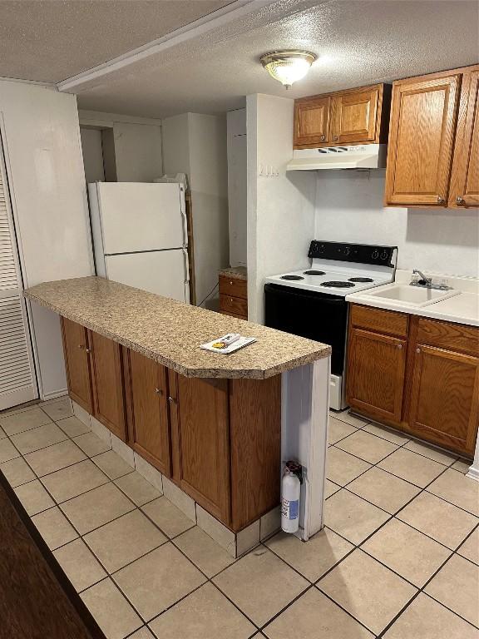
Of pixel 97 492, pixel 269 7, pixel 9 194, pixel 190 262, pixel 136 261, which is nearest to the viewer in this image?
pixel 269 7

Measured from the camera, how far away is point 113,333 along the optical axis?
210 cm

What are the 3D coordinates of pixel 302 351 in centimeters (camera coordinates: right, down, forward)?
(25, 13, 181)

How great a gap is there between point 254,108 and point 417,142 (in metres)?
1.19

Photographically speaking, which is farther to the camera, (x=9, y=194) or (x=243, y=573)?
(x=9, y=194)

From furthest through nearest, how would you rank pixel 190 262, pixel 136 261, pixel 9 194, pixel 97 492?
pixel 190 262 → pixel 136 261 → pixel 9 194 → pixel 97 492

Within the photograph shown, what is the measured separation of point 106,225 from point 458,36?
2.50 m

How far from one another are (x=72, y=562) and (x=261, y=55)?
8.40ft

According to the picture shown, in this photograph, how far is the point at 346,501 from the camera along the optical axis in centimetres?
233

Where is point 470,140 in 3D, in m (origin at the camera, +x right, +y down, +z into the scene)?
(1.30, -1.01, 2.57)

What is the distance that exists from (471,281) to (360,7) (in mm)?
1886

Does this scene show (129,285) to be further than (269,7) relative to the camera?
Yes

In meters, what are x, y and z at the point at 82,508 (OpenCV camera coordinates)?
(-0.79, 0.95, 2.29)

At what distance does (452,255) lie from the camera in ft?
10.2

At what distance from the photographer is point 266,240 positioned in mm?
3580

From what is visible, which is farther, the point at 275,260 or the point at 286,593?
the point at 275,260

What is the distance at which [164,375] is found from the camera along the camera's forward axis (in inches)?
83.5

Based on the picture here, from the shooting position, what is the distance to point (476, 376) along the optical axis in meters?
2.49

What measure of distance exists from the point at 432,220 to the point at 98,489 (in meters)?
2.73

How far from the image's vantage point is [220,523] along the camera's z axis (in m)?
2.01

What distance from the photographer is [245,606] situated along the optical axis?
5.69 feet

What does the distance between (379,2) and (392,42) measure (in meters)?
0.49

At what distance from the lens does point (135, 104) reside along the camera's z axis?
145 inches
